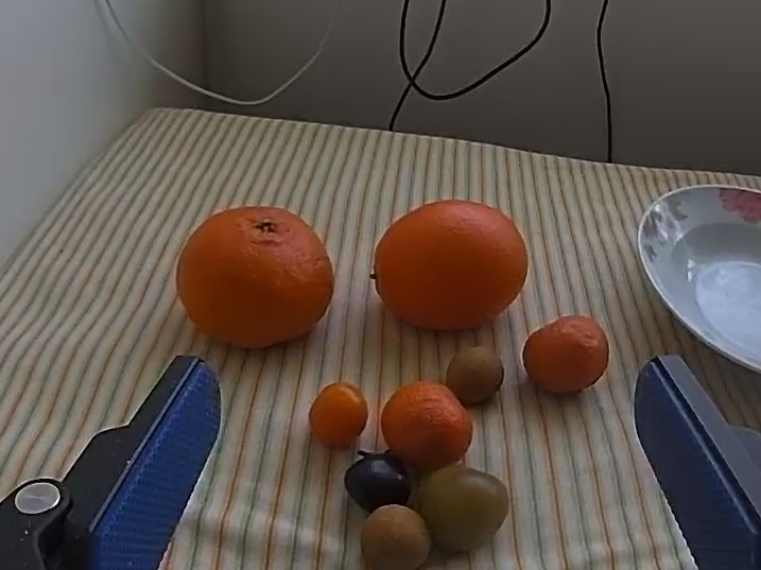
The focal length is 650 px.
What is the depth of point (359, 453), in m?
0.245
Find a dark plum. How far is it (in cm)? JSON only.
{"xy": [378, 479], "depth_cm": 22.4}
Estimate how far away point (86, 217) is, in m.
0.357
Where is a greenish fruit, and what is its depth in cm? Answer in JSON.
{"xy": [463, 505], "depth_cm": 21.0}
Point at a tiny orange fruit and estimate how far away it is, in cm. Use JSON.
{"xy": [338, 415], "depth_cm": 24.3}
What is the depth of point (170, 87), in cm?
53.1
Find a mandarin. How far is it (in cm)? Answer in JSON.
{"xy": [566, 353], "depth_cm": 27.2}
